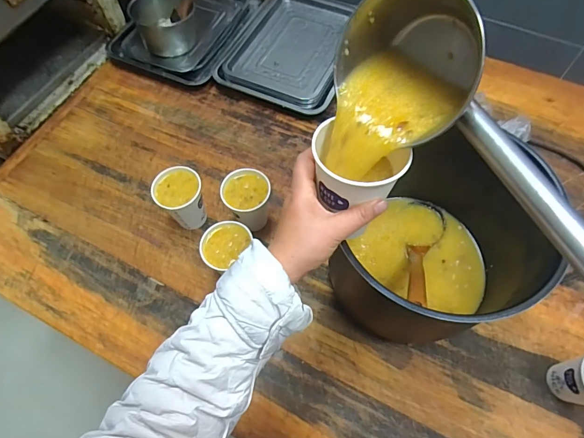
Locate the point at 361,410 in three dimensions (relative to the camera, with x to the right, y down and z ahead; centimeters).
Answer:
(11.4, 31.5, 59.6)

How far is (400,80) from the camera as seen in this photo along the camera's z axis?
1.133 feet

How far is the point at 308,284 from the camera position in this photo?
0.704 meters

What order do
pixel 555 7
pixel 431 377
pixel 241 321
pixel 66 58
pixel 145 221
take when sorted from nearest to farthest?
pixel 241 321 < pixel 431 377 < pixel 145 221 < pixel 66 58 < pixel 555 7

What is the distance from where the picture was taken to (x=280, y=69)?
93.6 cm

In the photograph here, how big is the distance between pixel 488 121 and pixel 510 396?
1.740 feet

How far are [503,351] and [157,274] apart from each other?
0.649 m

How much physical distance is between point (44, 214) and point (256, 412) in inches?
24.33

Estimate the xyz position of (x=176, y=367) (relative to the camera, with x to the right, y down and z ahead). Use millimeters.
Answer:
(-98, 126, 310)

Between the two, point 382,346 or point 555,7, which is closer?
point 382,346

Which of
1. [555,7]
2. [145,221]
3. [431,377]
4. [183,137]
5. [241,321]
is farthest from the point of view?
[555,7]

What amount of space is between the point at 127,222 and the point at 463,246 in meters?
0.668

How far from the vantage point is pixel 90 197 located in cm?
82.5

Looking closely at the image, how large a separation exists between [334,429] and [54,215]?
2.340 ft

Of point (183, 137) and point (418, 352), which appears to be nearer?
point (418, 352)

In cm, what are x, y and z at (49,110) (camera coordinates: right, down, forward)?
(-60.5, -26.9, 94.7)

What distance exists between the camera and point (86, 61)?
101.0cm

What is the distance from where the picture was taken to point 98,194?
0.831 m

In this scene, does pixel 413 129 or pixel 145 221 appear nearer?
pixel 413 129

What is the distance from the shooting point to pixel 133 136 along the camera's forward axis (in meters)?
0.905

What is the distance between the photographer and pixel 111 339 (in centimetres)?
67.6

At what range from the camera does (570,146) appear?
2.753 feet

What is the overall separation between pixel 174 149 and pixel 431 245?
1.978 feet
